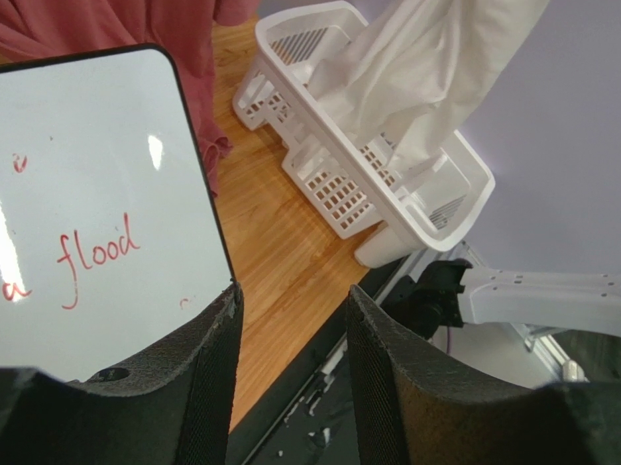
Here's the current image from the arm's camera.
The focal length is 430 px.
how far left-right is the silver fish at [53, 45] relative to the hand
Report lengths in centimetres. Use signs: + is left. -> No silver fish in this image
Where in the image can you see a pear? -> No pear visible
